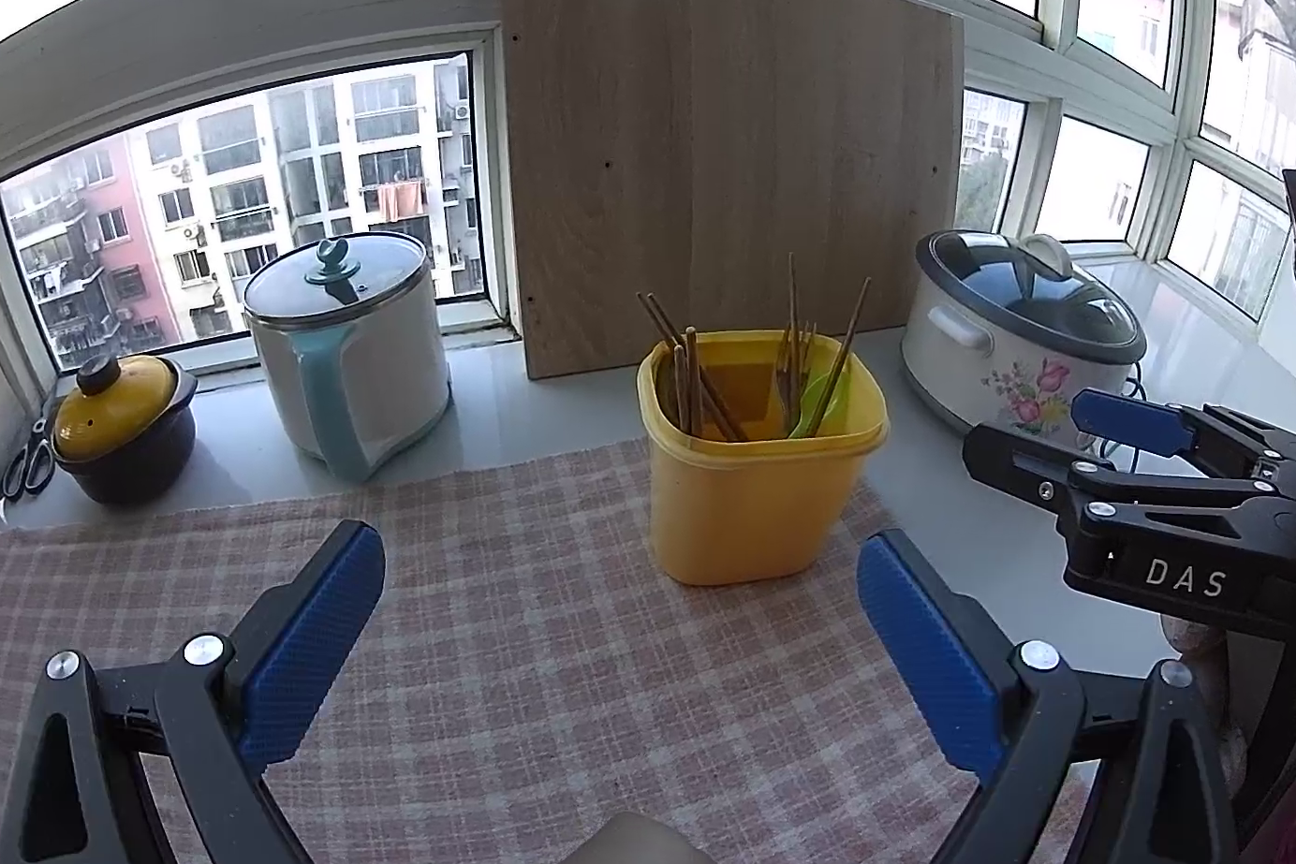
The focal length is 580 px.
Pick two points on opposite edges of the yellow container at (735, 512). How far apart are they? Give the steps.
Physical span ≈ 17.0 cm
Edges: (756, 330), (778, 577)
Span in pixels = √((778 - 756)² + (577 - 330)²) = 248 px
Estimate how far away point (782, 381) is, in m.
0.388
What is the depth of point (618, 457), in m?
0.481
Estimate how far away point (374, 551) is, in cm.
10.7
